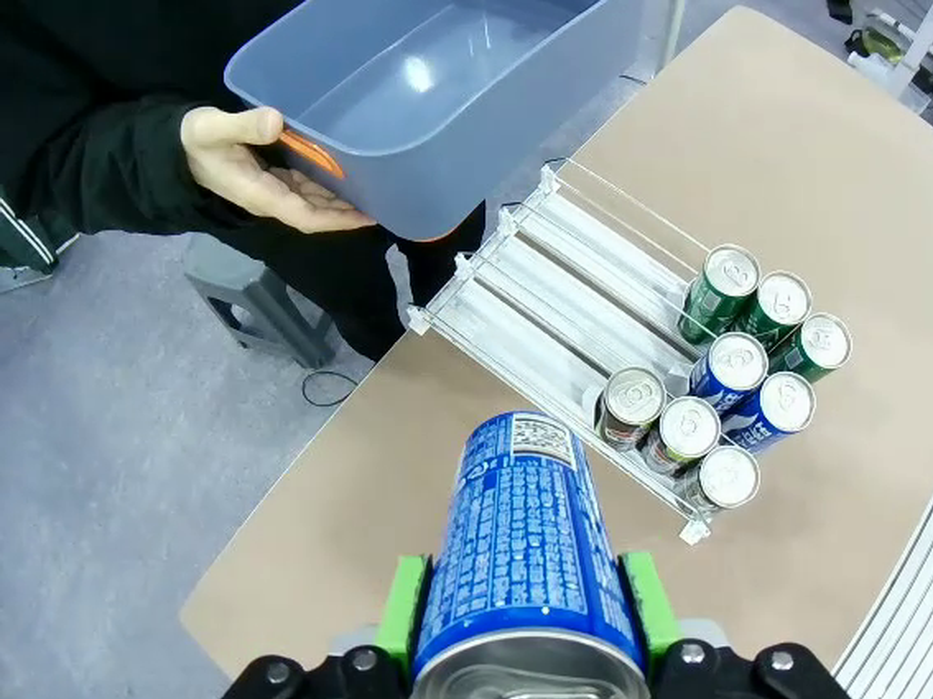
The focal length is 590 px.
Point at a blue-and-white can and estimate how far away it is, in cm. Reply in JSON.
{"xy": [729, 370], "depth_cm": 47.3}
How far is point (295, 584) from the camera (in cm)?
57.1
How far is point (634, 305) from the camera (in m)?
0.635
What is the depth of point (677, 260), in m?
0.653
